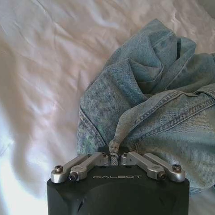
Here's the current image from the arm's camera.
the denim seen at (169, 120) distance to camera (millimeters): 237
z offset the surface at (33, 15) from the surface at (136, 116) (millimeters): 49
the denim seen at (169, 120) → the surface at (206, 74) length (millimeters): 222
the surface at (136, 116) / the surface at (35, 34) distance (millimeters): 206
estimated 3D distance, the surface at (59, 158) to the surface at (33, 15) (millimeters): 237
